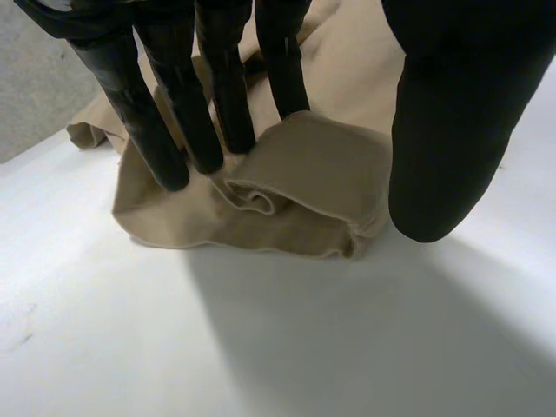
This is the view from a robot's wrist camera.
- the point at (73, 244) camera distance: 9 inches
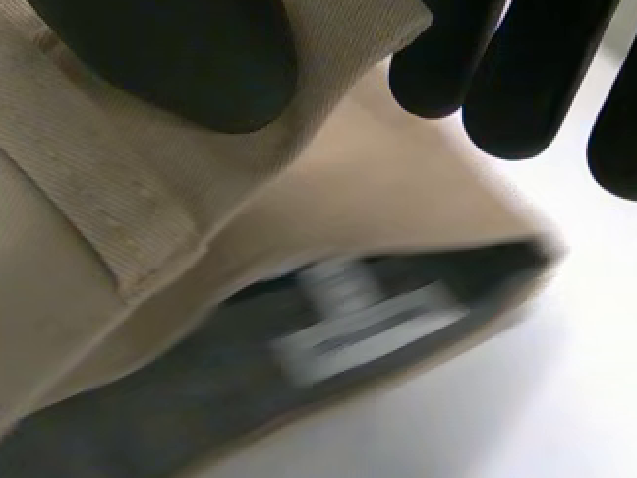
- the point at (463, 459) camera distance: 13 inches
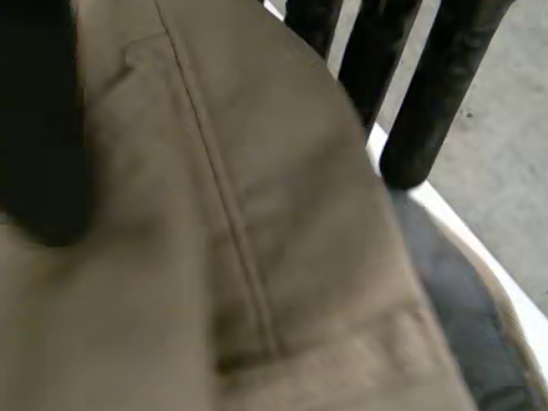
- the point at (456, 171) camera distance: 21 inches
